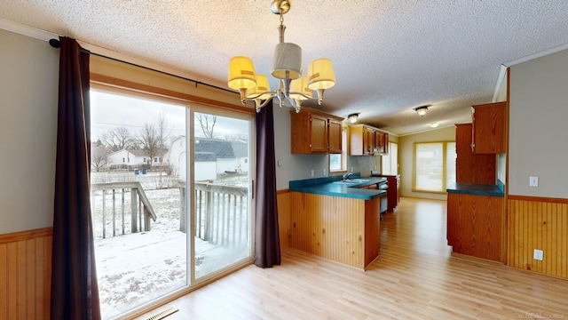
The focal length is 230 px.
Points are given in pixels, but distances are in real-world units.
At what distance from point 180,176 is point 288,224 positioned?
1.87 metres

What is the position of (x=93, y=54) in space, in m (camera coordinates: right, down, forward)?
(-1.48, -0.82, 1.79)

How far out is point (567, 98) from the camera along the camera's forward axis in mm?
2494

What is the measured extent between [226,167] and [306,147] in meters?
1.27

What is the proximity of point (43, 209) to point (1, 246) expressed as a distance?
0.94 feet

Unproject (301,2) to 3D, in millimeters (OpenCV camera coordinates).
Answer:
(110, -1002, 1460)

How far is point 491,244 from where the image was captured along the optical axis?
10.1 ft

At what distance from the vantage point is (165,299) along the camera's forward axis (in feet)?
7.50

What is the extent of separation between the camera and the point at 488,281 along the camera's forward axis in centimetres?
257

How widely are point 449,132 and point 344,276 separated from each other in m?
7.05

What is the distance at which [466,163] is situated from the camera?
432cm

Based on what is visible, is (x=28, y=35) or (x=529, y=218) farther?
(x=529, y=218)

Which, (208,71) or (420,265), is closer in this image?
(208,71)

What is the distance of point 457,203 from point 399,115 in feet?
8.34

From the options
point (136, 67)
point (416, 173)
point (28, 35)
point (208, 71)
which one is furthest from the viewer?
point (416, 173)

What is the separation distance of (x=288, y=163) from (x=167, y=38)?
235 centimetres

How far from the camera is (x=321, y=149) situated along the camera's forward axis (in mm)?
3801

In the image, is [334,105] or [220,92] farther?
[334,105]

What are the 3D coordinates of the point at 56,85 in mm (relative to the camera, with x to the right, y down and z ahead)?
(-1680, -547, 1694)

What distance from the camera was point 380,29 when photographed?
1818mm

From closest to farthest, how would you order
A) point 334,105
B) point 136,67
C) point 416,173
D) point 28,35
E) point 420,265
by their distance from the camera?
1. point 28,35
2. point 136,67
3. point 420,265
4. point 334,105
5. point 416,173

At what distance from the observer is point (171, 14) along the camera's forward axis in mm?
1512

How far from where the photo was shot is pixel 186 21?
1594mm
